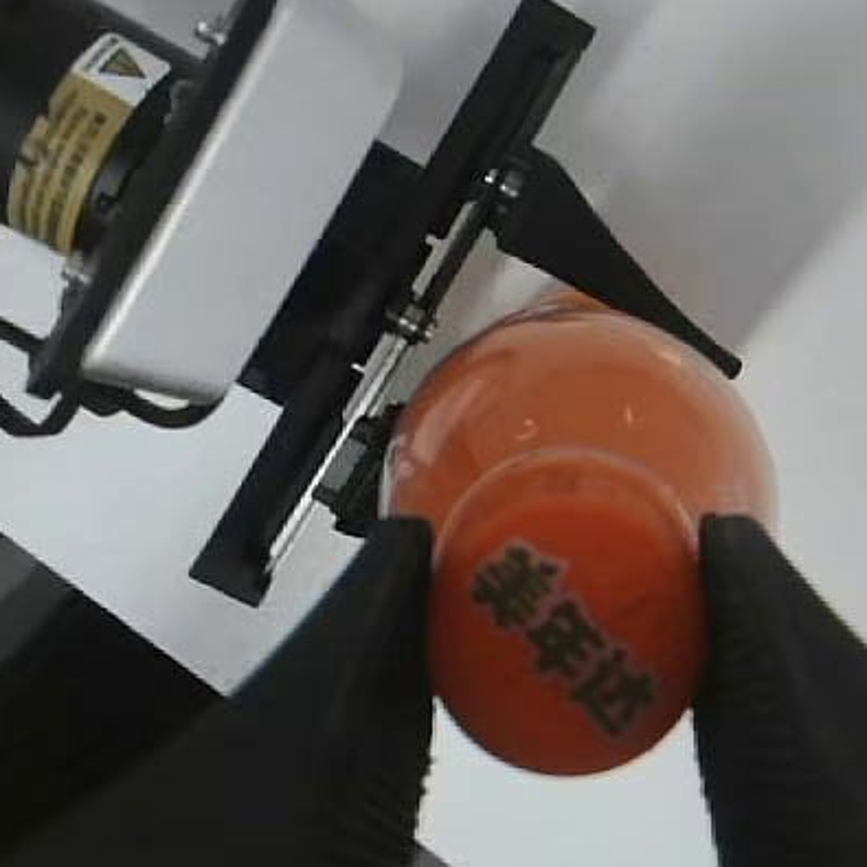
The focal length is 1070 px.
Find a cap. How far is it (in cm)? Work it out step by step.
Pixel: (571, 602)
Endpoints: (568, 448), (568, 773)
Span in pixels = 773 - 448 = 325 px
Real span ≈ 3.3 cm
Distance = focal length · real span / span in pixels = 1070 · 3.3 / 325 = 10.9 cm
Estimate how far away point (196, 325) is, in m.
0.173
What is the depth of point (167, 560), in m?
0.352
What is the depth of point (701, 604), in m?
0.108
